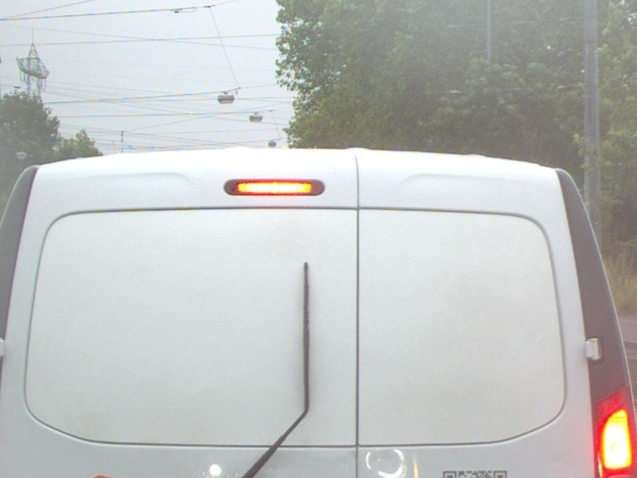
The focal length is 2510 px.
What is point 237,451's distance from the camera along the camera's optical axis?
5.79 m

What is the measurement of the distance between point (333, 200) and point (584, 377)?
711 millimetres

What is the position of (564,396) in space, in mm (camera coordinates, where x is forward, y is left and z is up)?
(5804, -570, -363)

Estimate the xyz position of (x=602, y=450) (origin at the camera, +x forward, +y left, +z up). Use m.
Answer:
(5.80, -0.66, -0.49)

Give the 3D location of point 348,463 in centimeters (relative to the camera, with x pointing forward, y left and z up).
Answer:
(574, -7, -51)

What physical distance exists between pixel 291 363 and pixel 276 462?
231 mm

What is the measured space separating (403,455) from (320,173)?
27.0 inches

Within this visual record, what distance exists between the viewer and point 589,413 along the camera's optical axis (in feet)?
19.0

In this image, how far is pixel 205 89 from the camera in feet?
19.0

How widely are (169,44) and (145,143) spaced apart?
0.83 feet

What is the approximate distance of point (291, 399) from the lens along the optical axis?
18.9 feet

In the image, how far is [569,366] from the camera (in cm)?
582

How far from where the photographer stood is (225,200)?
231 inches

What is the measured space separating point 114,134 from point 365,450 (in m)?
0.92

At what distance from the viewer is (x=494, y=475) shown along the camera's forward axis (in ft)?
18.9

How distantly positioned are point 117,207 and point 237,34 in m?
0.49

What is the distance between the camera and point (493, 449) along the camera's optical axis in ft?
19.0

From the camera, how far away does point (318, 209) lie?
5.87 metres
